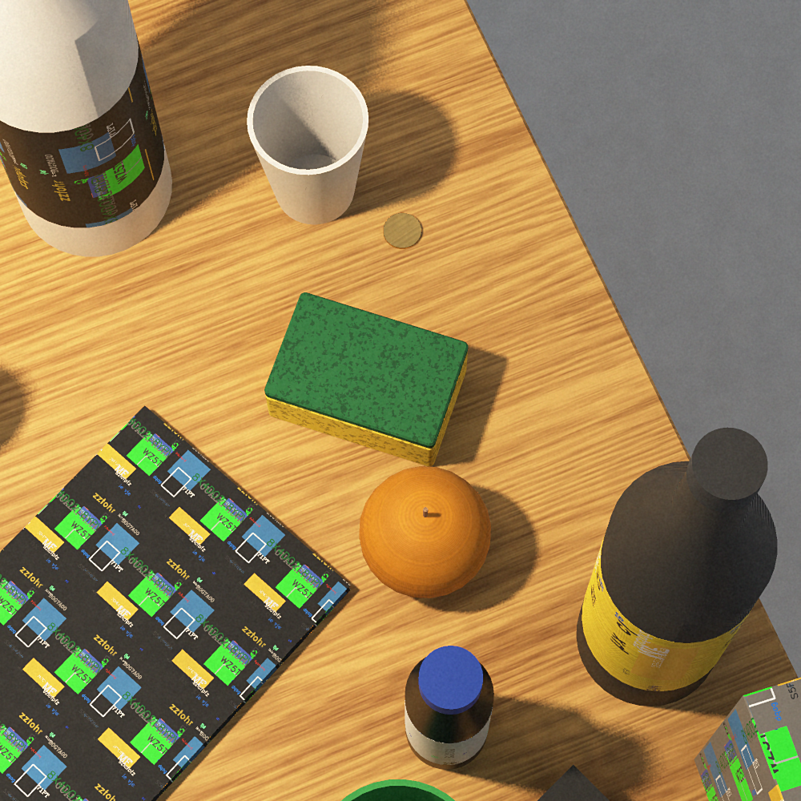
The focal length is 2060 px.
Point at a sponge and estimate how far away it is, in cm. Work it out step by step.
Pixel: (366, 379)
Opposite edges: (279, 350), (453, 406)
Size in the image = √((453 - 279)² + (406 - 350)²) = 183 px
Physical size ≈ 9.9 cm
Depth = focal length × physical size / size in the image = 2060 × 9.9 / 183 = 111.4 cm
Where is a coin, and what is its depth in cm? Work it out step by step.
Pixel: (402, 231)
Opposite edges: (383, 231), (420, 231)
Size in the image = 420 - 383 = 37 px
Physical size ≈ 2.1 cm
Depth = focal length × physical size / size in the image = 2060 × 2.1 / 37 = 116.9 cm
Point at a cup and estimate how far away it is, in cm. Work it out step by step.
Pixel: (309, 138)
Opposite edges: (262, 165), (368, 119)
Size in the image = √((368 - 262)² + (165 - 119)²) = 116 px
Physical size ≈ 6.2 cm
Depth = focal length × physical size / size in the image = 2060 × 6.2 / 116 = 110.1 cm
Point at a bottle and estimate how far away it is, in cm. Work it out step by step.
Pixel: (678, 571)
Opposite edges: (609, 519), (750, 609)
Size in the image = √((750 - 609)² + (609 - 519)²) = 167 px
Physical size ≈ 7.4 cm
Depth = focal length × physical size / size in the image = 2060 × 7.4 / 167 = 91.3 cm
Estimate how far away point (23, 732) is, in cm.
107.0
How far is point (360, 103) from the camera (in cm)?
110.6
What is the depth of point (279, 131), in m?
1.152
